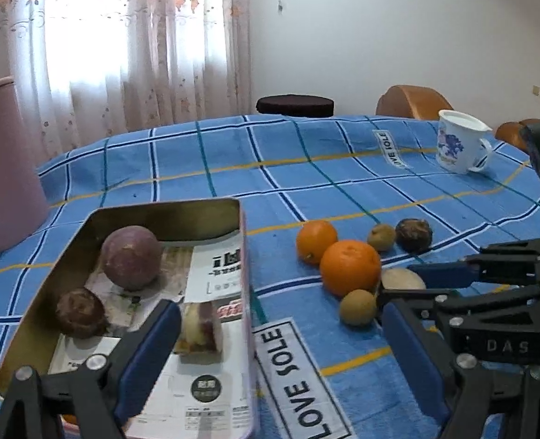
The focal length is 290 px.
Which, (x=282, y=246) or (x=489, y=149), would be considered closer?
(x=282, y=246)

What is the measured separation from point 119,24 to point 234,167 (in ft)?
4.025

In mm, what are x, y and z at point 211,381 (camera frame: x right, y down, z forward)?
(-36, 96, 148)

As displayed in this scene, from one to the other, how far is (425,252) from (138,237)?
257mm

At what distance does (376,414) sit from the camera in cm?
12.5

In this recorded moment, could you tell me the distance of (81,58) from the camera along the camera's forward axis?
85.6 centimetres

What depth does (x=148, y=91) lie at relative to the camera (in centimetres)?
123.7

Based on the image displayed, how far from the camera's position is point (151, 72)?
120.2 centimetres

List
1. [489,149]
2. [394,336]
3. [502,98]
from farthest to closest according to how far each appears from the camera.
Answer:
1. [502,98]
2. [489,149]
3. [394,336]

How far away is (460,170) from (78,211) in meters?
0.620

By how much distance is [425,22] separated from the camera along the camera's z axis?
177.7 centimetres

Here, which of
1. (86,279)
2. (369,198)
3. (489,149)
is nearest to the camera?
(86,279)

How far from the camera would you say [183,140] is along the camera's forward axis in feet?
1.367

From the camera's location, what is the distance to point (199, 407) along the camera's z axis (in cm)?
13.3

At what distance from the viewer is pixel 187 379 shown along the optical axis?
0.149m

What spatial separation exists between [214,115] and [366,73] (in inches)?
54.65

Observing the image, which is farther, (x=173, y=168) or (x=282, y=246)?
(x=173, y=168)

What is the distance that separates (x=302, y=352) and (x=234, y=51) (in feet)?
7.923

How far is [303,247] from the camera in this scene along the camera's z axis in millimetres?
232

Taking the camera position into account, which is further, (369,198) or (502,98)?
(502,98)

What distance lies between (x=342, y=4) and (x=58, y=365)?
9.104 ft

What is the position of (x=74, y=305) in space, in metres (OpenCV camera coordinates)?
(-0.139, 0.060, 0.160)

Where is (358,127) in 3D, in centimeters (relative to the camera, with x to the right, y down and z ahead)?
(15.4, -16.3, 46.6)
